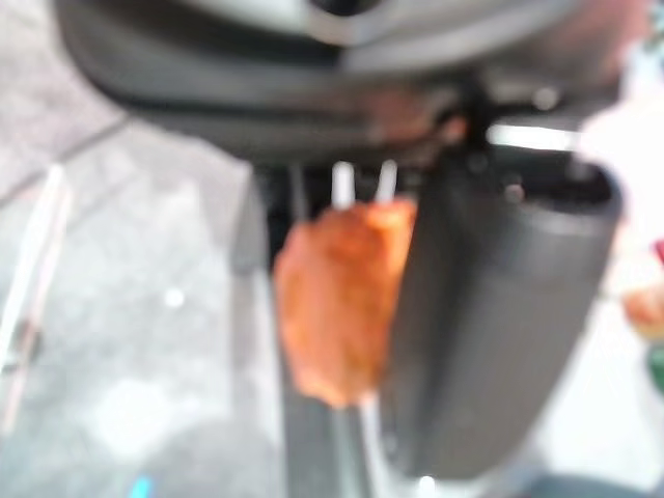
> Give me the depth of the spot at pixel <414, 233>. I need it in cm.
Depth: 6 cm.
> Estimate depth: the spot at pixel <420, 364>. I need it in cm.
I'd say 6 cm.
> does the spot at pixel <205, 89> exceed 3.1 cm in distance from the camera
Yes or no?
Yes.
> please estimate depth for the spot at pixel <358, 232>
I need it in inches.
Roughly 4 in.
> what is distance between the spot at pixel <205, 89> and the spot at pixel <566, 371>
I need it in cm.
About 8 cm, straight-line.
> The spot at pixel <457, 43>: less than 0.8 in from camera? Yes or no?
No.
